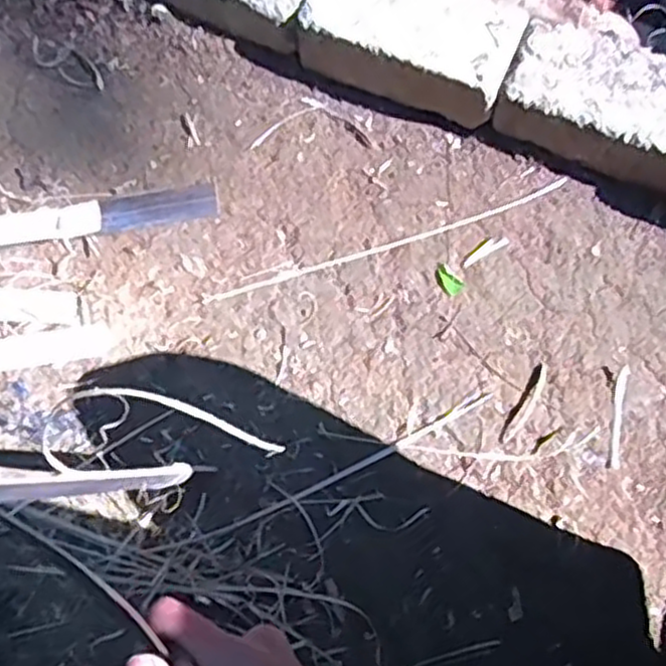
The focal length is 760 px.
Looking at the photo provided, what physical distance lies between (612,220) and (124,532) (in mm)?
557

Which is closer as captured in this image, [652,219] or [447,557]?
[447,557]

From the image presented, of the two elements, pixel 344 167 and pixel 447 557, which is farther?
pixel 344 167

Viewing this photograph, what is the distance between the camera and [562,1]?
79.2 cm

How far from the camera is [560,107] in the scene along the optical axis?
727 mm

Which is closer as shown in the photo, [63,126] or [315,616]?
[315,616]

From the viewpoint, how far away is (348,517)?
0.660 metres

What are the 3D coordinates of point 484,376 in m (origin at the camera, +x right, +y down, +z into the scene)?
(0.144, 0.042, 0.708)

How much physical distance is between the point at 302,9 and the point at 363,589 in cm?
55.5

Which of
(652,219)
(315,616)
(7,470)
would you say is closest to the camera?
(315,616)

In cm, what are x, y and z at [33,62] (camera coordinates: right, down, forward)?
(-31.4, -28.2, 84.5)

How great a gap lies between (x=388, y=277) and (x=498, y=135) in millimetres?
187

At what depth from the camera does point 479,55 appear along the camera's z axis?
2.433ft

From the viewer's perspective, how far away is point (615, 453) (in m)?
0.678

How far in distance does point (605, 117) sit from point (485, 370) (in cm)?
26.5

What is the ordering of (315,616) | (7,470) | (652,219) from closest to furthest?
(315,616)
(7,470)
(652,219)

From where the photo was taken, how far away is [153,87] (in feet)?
2.737

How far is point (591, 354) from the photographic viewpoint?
71.2 cm

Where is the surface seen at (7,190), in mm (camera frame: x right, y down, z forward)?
(-326, -141, 798)

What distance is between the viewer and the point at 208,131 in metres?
0.818

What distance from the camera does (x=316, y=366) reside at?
2.368 feet

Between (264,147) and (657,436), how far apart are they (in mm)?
487

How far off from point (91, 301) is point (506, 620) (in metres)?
0.488
